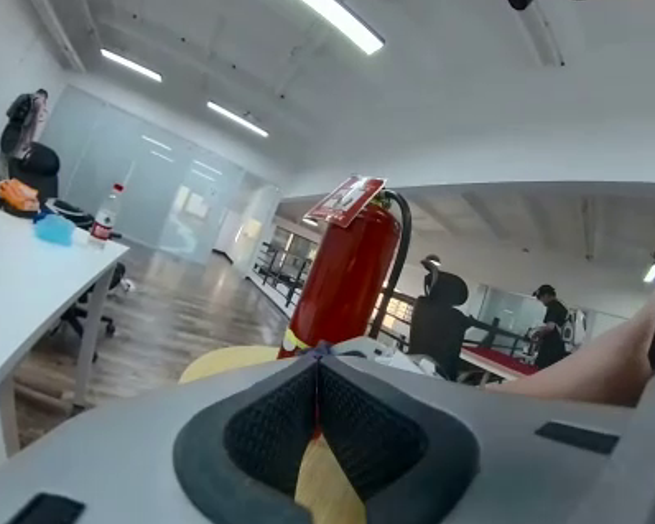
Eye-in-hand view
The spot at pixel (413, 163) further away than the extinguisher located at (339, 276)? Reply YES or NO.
YES
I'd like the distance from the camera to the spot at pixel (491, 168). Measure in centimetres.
194.7 centimetres
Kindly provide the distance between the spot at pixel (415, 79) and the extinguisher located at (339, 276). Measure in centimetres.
357.4 centimetres
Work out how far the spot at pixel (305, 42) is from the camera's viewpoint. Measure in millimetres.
2664 millimetres
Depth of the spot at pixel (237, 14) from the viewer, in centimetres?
233.5 centimetres
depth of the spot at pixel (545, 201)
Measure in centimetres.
377.1 centimetres
